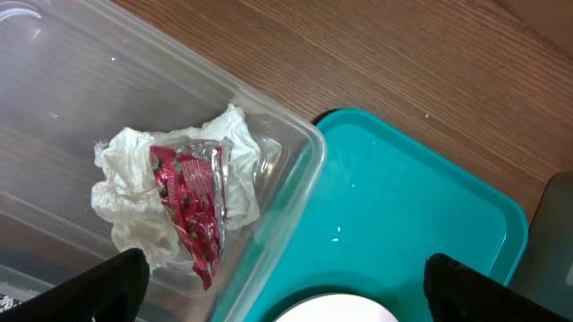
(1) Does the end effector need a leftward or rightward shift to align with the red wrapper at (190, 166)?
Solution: left
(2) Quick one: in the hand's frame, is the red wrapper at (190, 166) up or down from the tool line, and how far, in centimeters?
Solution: 3.6 centimeters down
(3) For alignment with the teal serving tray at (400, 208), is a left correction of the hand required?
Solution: no
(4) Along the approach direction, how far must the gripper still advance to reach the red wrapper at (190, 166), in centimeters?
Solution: 14.0 centimeters
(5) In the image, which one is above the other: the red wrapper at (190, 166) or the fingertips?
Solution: the red wrapper at (190, 166)
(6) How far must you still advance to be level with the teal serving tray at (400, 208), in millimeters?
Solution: 207 millimeters
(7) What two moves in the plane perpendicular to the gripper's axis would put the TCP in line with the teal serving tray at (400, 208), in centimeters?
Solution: 13.1 centimeters right; 12.4 centimeters down
